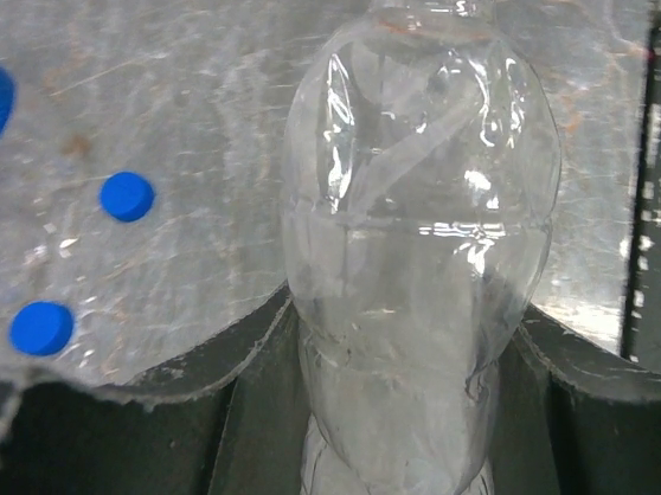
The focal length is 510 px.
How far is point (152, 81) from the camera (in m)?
0.35
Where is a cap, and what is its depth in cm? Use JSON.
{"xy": [44, 320], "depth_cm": 28.5}
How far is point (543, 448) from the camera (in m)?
0.07
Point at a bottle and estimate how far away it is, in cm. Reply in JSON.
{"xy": [424, 158], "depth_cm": 8.3}
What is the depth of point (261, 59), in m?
0.36
